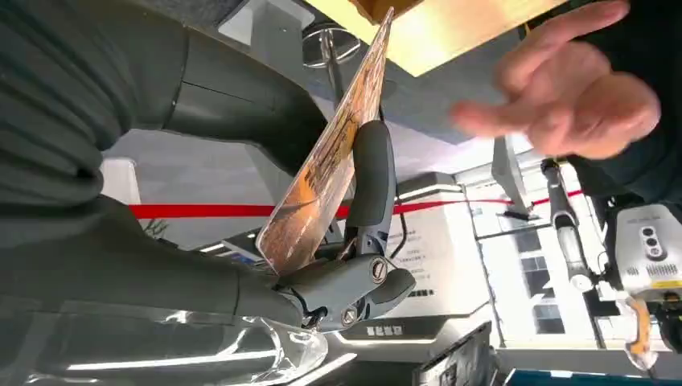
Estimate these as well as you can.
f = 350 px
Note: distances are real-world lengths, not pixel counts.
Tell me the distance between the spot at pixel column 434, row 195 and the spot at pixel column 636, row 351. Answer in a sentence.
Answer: Measured point to point, the spot at pixel column 434, row 195 and the spot at pixel column 636, row 351 are 3.92 m apart.
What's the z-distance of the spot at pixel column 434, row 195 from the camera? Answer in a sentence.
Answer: The spot at pixel column 434, row 195 is at a depth of 5.26 m.
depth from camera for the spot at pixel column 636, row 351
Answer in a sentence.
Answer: The z-distance from the camera to the spot at pixel column 636, row 351 is 1.40 m.
